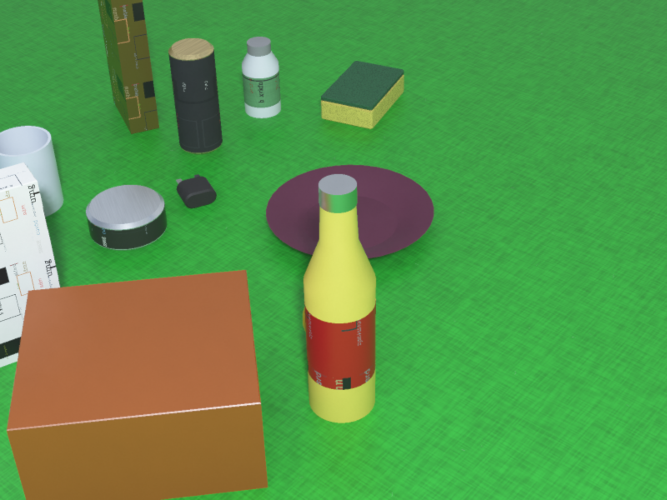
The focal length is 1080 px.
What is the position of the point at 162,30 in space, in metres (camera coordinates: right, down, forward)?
(-0.256, -0.328, 1.614)

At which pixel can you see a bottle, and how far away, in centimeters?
[261, 79], 136.1 centimeters

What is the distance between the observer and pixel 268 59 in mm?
1357

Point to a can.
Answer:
(196, 95)

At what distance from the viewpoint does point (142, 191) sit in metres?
1.197

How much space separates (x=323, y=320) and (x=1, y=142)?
519 mm

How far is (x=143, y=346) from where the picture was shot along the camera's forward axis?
893mm

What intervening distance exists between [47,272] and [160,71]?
58.2 centimetres

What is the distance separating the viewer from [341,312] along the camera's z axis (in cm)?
87.8

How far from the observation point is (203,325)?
912 millimetres

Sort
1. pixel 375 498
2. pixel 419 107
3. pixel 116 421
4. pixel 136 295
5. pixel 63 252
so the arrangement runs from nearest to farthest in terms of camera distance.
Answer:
pixel 116 421 → pixel 375 498 → pixel 136 295 → pixel 63 252 → pixel 419 107

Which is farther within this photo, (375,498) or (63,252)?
(63,252)

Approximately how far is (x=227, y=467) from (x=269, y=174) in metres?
0.489

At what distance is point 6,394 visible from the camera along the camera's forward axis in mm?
991

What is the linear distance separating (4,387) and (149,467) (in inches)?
8.37

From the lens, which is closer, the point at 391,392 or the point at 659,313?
the point at 391,392

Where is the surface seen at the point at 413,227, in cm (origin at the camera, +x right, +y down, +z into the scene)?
(8.7, -2.4, 116.7)

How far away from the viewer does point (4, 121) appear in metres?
1.401

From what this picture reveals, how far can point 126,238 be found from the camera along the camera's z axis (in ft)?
3.782
